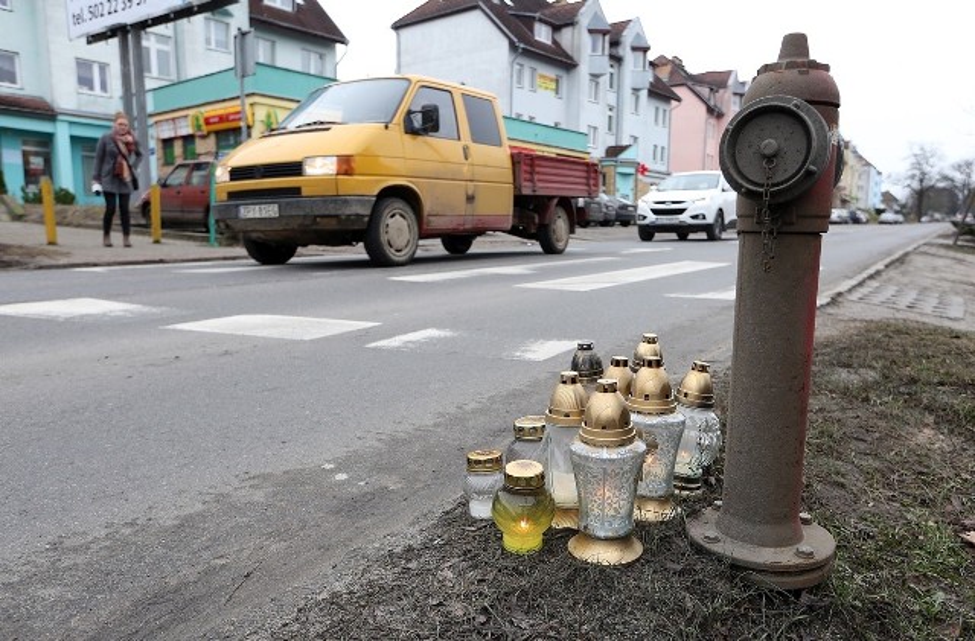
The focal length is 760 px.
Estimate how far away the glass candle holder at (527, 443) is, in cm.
211.1
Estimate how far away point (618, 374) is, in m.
2.232
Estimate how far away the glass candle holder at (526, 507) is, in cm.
181.8
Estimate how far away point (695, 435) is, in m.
2.266
